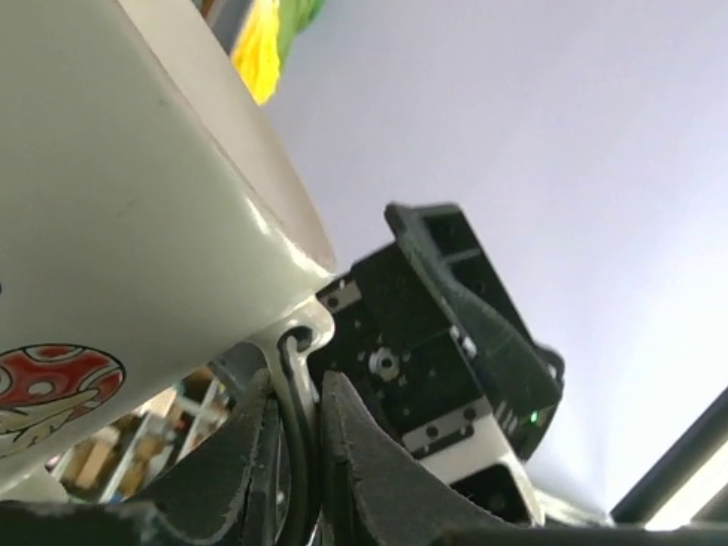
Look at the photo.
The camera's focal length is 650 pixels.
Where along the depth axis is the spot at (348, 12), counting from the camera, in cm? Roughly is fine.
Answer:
86 centimetres
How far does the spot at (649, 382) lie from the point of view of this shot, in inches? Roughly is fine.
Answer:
41 inches
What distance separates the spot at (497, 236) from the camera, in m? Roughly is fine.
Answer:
0.96 metres
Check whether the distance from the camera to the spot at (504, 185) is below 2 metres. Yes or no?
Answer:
yes
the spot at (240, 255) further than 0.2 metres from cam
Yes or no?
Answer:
no
